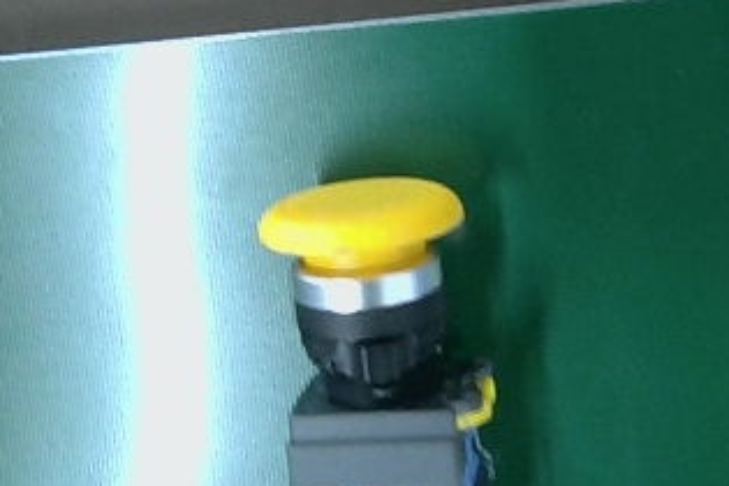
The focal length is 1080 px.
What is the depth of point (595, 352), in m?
0.221
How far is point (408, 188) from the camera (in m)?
0.216
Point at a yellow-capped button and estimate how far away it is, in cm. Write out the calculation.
Position in the image: (371, 225)
Edges: (263, 242), (465, 213)
Apparent size = √((465 − 263)² + (242 − 213)²) = 204 px
Actual size ≈ 4.0 cm
Distance = focal length × actual size / apparent size = 1080 × 4.0 / 204 = 21.2 cm
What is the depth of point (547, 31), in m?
0.215
